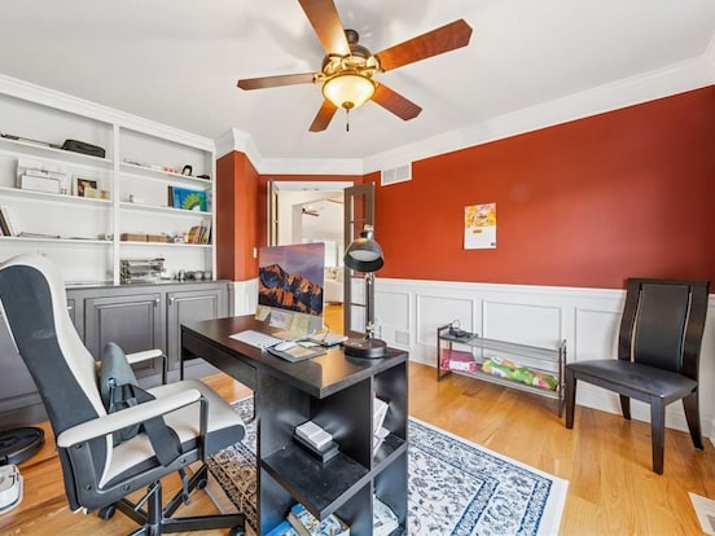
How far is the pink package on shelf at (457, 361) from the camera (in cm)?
290.8
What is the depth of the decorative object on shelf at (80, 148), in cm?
263.1
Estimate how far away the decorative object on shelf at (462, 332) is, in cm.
300.4
